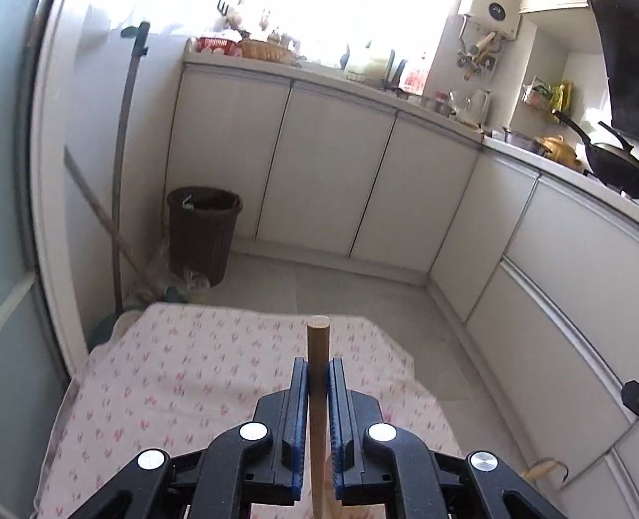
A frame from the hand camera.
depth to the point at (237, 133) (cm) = 110
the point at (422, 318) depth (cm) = 130
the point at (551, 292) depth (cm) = 78
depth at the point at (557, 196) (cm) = 80
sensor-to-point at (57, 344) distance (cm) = 35
